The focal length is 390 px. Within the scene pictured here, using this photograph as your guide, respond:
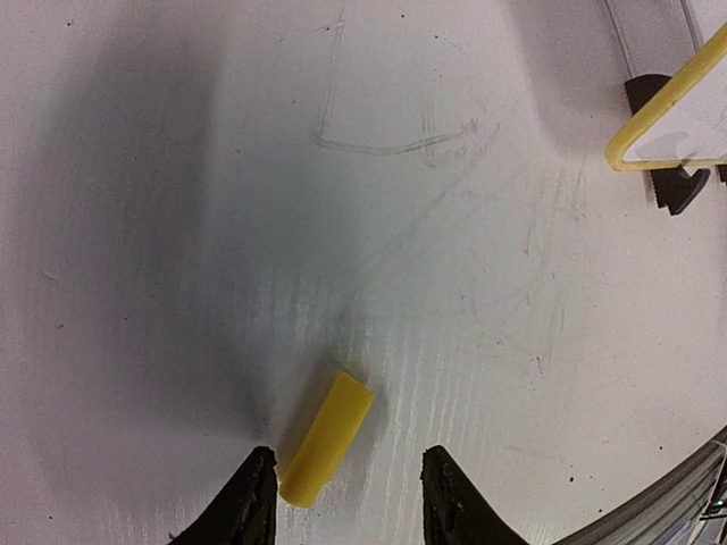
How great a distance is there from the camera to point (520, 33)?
13.0cm

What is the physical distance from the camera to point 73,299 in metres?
0.083

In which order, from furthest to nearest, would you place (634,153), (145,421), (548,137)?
(548,137)
(634,153)
(145,421)

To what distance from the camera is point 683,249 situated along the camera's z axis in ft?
0.610

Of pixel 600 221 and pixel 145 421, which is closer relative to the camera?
pixel 145 421

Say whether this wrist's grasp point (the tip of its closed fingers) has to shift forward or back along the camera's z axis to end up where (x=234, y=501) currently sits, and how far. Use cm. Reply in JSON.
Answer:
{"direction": "back", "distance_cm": 2.8}

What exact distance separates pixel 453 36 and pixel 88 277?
0.139 metres

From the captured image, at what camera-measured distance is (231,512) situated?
0.203 ft

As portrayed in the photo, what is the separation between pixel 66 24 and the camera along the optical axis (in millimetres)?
76

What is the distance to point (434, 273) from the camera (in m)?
0.118

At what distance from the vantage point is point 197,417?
0.095m

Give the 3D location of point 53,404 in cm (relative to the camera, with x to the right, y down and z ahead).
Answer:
(-8.4, 3.9, 8.1)

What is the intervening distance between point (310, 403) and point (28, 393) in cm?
8.4

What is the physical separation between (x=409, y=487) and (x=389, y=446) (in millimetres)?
21

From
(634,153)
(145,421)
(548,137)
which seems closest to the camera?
(145,421)

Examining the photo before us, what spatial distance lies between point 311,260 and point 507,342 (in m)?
0.077

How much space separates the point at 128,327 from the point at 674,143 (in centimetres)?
20.2

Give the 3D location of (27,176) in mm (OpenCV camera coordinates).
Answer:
(-87, -24, 76)

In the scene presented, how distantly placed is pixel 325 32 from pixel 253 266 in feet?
0.240

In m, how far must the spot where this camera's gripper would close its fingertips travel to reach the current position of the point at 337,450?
0.011

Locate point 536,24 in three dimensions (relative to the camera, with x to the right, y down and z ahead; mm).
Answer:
(80, -105, 133)

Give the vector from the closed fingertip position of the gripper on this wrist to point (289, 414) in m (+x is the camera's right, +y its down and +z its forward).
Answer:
(-0.019, -0.009, 0.011)

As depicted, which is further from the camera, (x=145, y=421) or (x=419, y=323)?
(x=419, y=323)

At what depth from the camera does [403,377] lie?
0.116 meters

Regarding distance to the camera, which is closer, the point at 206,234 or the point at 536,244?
the point at 206,234

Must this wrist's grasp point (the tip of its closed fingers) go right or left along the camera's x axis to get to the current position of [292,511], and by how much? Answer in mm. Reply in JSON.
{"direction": "left", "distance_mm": 20}

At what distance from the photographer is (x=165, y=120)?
89 millimetres
